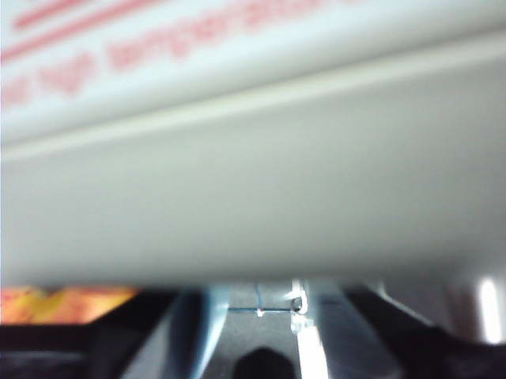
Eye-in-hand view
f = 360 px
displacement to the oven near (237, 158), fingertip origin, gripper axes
Looks like 0.5 cm to the left, 4.7 cm up and 3.0 cm back.

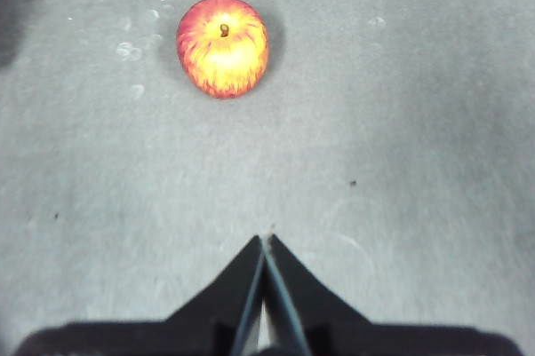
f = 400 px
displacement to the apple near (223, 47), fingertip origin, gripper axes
Looks like 3.3 cm to the left, 4.7 cm up and 20.5 cm forward.

